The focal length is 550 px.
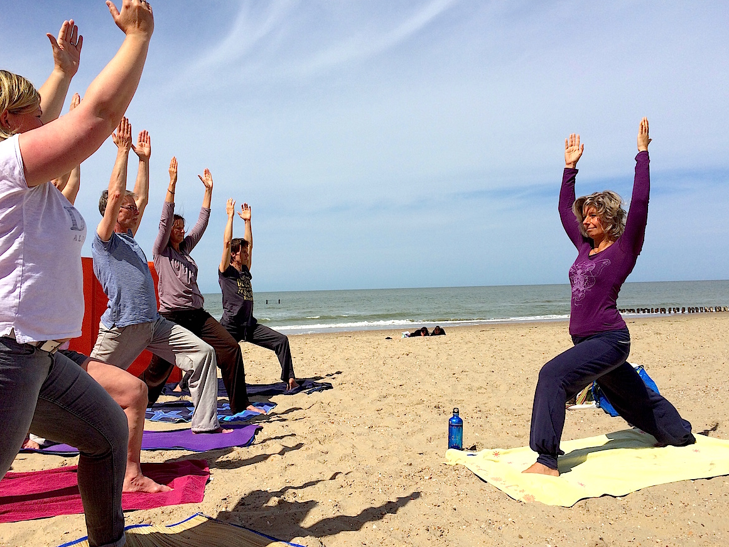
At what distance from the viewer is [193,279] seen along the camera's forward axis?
5893 millimetres

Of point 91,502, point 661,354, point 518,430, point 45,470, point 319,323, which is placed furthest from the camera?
point 319,323

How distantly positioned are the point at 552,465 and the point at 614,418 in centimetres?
209

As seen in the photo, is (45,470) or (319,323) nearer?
(45,470)

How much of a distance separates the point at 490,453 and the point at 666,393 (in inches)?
132

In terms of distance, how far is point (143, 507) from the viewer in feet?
11.1

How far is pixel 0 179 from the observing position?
175 cm

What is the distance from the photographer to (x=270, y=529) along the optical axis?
10.3ft

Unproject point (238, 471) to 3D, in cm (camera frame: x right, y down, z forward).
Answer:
(-96, 150, 420)

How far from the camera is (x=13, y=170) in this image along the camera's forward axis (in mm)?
1739

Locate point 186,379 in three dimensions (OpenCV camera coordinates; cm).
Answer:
(-250, 149, 776)

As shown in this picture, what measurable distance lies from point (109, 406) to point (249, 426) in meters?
3.34

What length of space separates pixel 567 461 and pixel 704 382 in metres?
3.90

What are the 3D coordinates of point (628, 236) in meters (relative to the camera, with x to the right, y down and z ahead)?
(1.89, -0.27, 3.97)

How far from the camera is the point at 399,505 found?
3.50 m

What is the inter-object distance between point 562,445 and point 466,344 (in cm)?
748

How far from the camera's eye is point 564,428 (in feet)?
17.5

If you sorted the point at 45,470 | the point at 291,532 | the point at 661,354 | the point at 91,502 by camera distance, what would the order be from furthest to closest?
the point at 661,354
the point at 45,470
the point at 291,532
the point at 91,502

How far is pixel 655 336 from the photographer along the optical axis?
12.9 metres

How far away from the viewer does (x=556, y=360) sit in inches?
159

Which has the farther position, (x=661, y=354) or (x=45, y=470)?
(x=661, y=354)

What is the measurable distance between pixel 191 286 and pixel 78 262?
12.6ft

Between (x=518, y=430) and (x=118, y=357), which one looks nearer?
(x=118, y=357)
